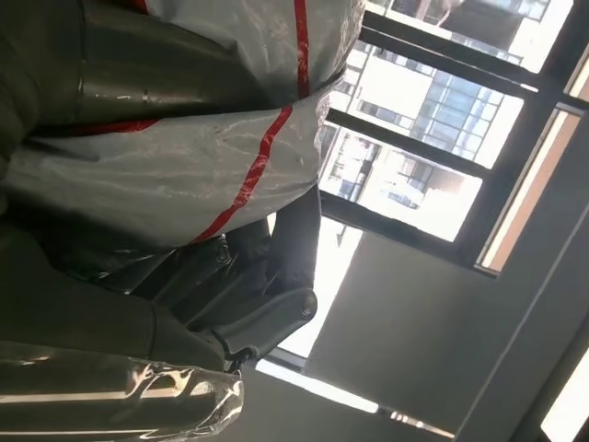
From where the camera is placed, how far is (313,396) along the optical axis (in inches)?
74.97

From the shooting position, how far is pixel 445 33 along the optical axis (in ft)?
6.869

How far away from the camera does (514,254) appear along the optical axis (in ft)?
6.115

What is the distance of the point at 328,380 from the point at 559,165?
1.473m

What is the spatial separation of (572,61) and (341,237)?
4.663 feet

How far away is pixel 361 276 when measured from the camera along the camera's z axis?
1913mm

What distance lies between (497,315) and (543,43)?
1.393 metres

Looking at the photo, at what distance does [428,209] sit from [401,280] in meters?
0.510

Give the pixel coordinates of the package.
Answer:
(196, 174)

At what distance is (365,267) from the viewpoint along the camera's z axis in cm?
191.3

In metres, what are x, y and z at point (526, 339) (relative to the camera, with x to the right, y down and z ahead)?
(1.085, 0.553, 1.866)

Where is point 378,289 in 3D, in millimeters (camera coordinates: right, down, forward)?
(402, 329, 1905)

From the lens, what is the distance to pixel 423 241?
202.4cm

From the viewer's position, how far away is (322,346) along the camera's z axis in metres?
1.925

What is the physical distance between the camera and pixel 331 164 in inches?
87.96
